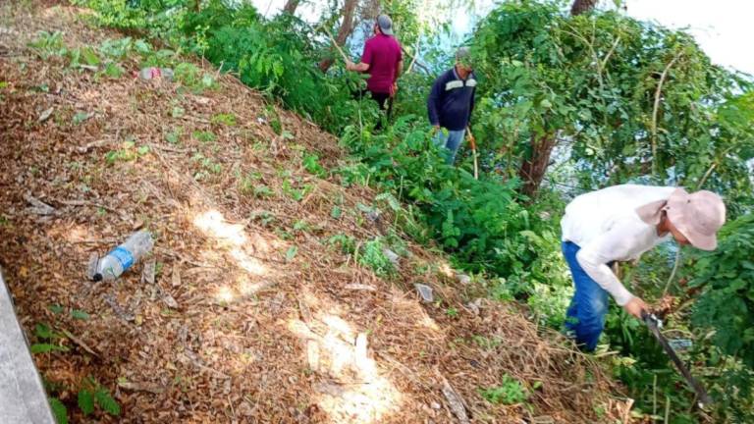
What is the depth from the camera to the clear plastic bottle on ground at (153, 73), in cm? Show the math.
Opposite edges: (138, 73), (173, 73)
Real span across the view ≈ 32.9 cm
Span in the image = 173 - 138 = 35 px
Focal length ≈ 570 px
Distance from the camera = focal length × real span / span in the image = 570 × 32.9 / 35 = 535.8 cm
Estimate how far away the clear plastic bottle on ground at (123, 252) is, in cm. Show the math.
Opposite edges: (93, 279), (152, 234)
Real span across the view ≈ 41.4 cm
Span in the image = √((152 - 93)² + (279 - 234)²) = 74 px
Distance from the camera = focal length × real span / span in the image = 570 × 41.4 / 74 = 318.9 cm
